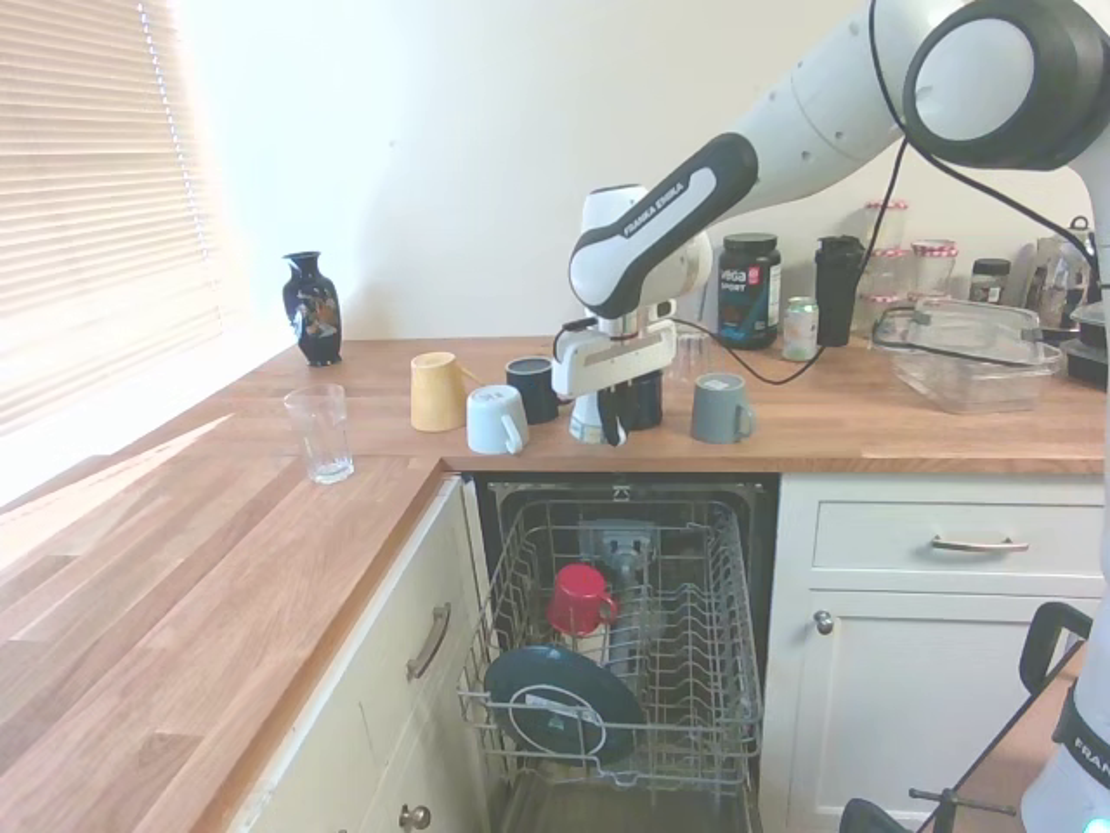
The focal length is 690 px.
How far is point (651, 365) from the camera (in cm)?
96.9
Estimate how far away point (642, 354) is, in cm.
95.3
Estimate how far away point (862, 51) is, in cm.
53.3
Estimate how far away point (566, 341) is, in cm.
87.8
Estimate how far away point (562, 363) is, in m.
0.88
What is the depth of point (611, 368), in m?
0.92
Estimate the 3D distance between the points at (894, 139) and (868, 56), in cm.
7.9
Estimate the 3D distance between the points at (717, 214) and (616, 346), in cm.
30.0
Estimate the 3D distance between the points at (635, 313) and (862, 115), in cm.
37.5
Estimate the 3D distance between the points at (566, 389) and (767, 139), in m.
0.39
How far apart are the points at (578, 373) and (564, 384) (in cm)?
2.3
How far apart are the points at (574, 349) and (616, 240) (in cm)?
19.0
